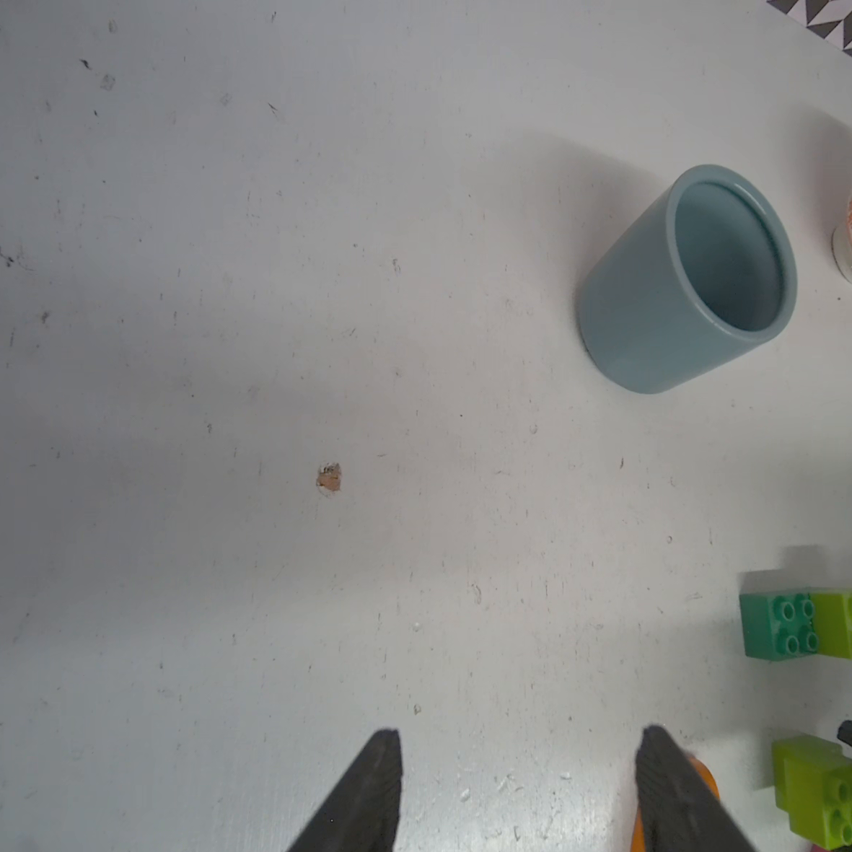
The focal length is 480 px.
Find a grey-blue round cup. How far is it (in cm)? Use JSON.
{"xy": [687, 296], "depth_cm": 19.6}
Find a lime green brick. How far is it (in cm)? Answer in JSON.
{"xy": [822, 783], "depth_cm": 23.5}
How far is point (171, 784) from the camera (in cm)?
16.3
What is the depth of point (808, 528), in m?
0.308
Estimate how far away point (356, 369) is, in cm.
21.1
